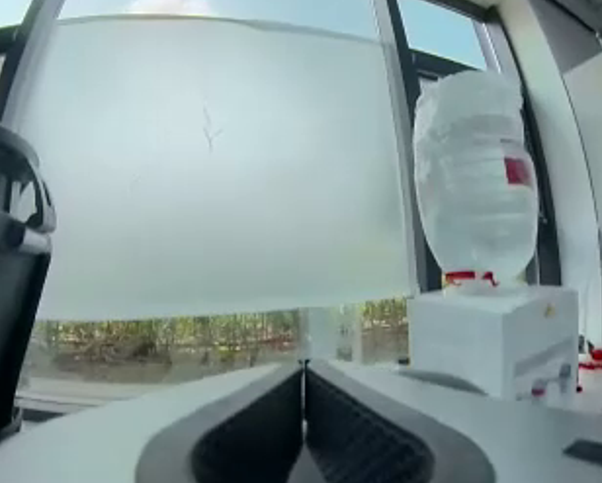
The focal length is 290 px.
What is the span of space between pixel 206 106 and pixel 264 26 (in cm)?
50.2

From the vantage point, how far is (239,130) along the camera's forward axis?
3.492ft

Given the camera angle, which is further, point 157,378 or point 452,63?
point 452,63

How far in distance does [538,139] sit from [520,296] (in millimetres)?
1494

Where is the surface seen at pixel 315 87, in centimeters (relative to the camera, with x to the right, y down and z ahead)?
(6.5, -65.9, 115.9)

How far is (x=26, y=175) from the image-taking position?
0.362 metres

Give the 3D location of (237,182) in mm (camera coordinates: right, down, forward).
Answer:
(-233, -213, 1049)

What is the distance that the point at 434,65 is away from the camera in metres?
1.271

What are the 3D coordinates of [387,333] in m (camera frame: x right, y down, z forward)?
(0.360, 0.386, 1.193)

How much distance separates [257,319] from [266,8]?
1388mm

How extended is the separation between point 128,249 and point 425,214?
0.931m

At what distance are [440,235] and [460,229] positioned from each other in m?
0.046

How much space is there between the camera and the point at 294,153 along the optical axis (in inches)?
43.75

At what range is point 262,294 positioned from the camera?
1.043 m

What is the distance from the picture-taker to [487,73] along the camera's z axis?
0.517 meters

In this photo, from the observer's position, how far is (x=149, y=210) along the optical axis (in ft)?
3.162

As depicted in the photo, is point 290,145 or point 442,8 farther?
point 442,8

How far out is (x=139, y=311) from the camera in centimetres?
93.3

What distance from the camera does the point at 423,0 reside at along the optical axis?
1.456m

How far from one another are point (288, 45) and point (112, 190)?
95.3 centimetres

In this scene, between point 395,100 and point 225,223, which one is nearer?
point 225,223
